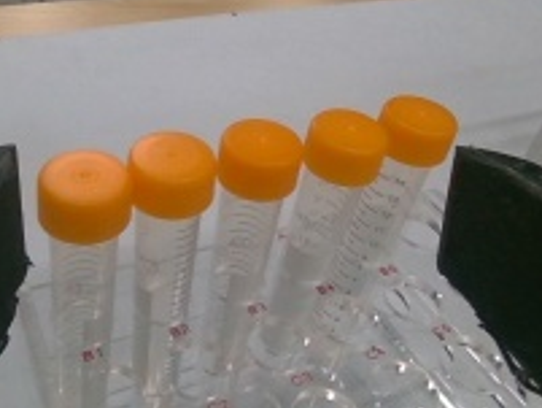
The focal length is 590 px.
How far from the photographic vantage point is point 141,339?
0.155 meters

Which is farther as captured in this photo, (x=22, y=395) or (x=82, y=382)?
(x=22, y=395)

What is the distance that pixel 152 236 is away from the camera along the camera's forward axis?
0.459 ft

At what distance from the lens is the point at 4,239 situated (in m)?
0.081

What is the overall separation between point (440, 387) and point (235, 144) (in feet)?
0.523

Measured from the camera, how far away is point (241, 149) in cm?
14.3

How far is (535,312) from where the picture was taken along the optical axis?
0.291 ft

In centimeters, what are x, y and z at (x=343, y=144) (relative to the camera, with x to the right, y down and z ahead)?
(1.8, -1.5, 15.3)

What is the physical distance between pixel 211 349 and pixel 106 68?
0.285 meters

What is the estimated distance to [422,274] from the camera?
0.302m

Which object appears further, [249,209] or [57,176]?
[249,209]

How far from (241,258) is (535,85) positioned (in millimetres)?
399

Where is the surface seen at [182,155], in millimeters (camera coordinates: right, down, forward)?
(-21, -11, 135)

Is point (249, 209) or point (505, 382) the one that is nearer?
point (249, 209)

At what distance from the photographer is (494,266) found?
0.096 meters

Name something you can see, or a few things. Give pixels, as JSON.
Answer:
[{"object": "clear plastic rack", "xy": [303, 403]}]

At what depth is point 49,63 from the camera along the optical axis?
385 mm
